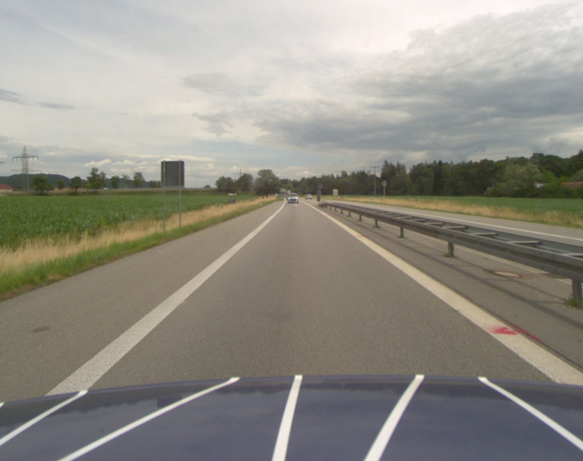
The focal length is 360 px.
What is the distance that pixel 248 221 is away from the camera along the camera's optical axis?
77.0 ft

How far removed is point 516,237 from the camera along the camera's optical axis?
546 inches

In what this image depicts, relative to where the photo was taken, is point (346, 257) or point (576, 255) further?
point (576, 255)

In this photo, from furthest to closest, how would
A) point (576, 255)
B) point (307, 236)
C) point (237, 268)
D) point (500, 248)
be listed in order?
point (307, 236), point (576, 255), point (237, 268), point (500, 248)

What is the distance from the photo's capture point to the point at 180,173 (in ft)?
57.2

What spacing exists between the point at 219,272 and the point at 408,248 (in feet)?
19.4

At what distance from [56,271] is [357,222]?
51.7 ft

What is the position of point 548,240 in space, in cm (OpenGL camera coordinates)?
(925, -35, -1276)

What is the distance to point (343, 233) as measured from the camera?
48.1 feet

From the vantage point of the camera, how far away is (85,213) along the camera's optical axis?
37.6 metres

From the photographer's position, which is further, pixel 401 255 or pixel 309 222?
pixel 309 222

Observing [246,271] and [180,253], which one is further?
[180,253]

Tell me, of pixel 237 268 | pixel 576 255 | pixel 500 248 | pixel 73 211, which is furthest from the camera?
pixel 73 211

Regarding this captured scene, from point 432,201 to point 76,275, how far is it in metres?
70.7

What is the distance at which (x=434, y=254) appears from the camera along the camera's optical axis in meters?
10.2

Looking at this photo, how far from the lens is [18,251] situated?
15.2 meters

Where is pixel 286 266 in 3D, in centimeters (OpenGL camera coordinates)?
(-10, -82, -842)

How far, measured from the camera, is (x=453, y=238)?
7864 millimetres

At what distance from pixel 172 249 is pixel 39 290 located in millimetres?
4996

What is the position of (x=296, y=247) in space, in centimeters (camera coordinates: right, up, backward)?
(18, -52, -1140)

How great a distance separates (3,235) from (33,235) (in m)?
3.32

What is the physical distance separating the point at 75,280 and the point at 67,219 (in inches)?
1019

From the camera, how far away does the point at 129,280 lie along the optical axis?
758 cm
